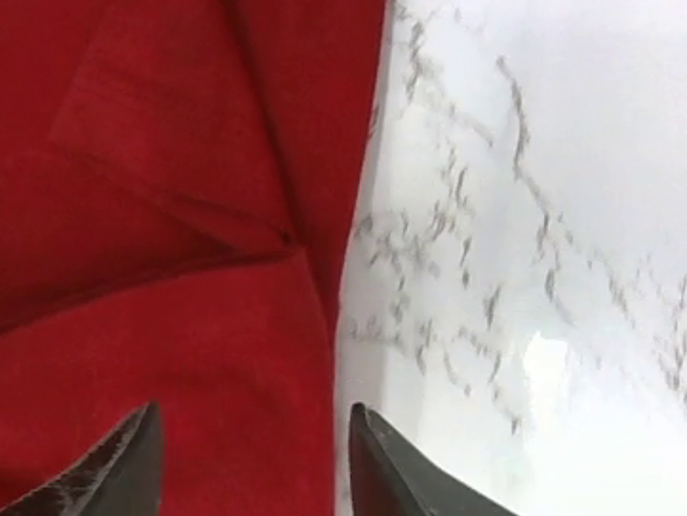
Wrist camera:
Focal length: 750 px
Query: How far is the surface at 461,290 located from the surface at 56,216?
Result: Around 0.118 m, point to point.
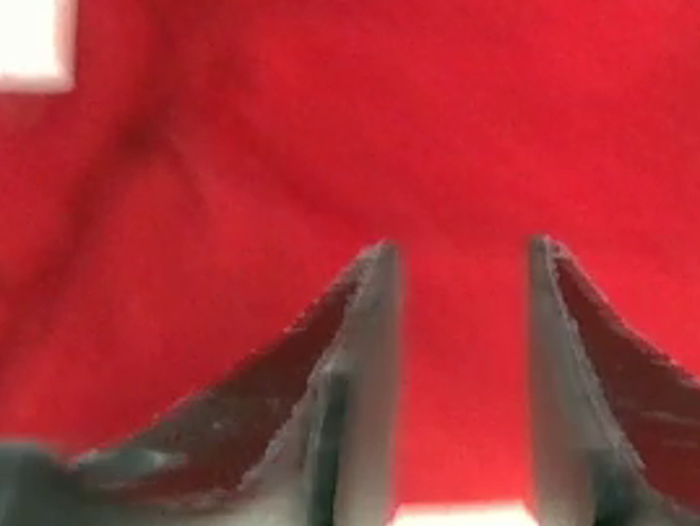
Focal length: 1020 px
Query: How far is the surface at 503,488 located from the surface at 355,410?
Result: Around 0.197 m, point to point.
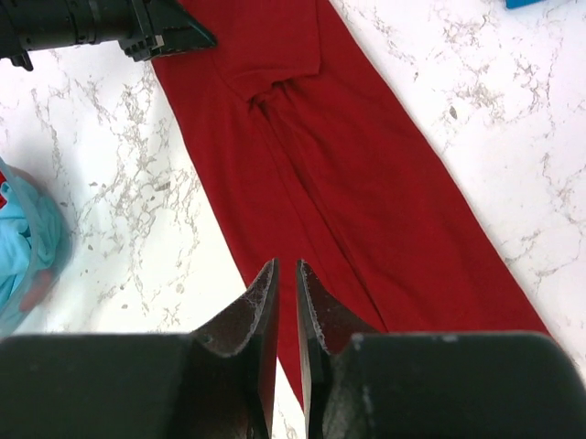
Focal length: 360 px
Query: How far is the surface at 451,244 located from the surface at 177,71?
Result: Around 0.393 m, point to point.
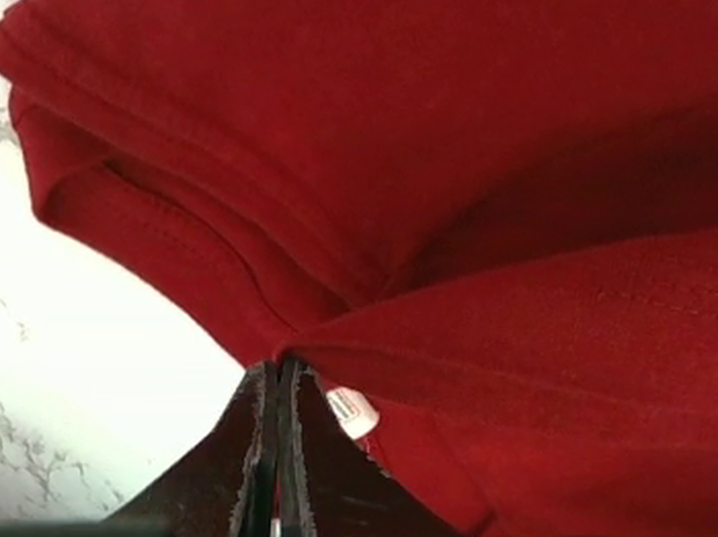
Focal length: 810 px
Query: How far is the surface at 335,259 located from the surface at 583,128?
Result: Around 0.062 m, point to point.
